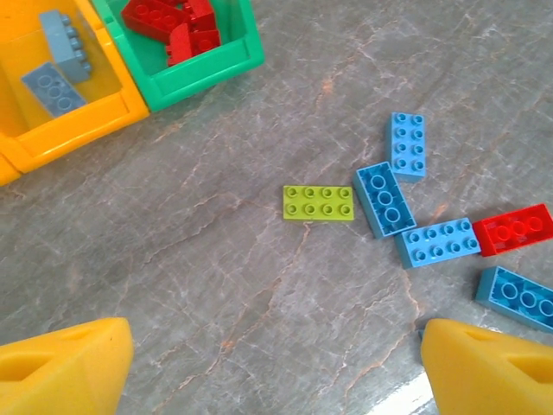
Are you pointing at the lime green studded plastic brick near (306, 202) closely enough that the miss is under 1.2 in? Reply YES or NO.
NO
Are you pointing at the small light blue lego near (406, 137) closely enough that the miss is under 2 in? Reply YES or NO.
NO
I need the distance from the fingertips to the long light blue lego near (513, 296).
around 10.8 in
How far ahead of the fingertips is the small light blue lego near (406, 137), measured along the gripper's pointing direction?
around 9.9 in
The lime green studded plastic brick near (306, 202) — how far ahead of the fingertips along the approach axis?
around 8.3 in
